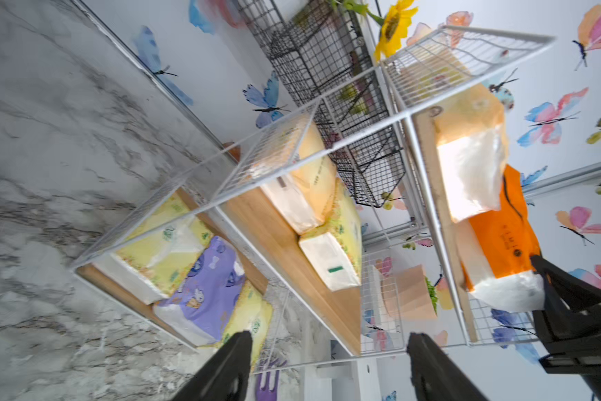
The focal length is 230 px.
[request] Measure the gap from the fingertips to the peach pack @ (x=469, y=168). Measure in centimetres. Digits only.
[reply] 15
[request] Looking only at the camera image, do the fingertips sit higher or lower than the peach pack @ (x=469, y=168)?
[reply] lower
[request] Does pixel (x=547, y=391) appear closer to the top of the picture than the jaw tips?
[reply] no
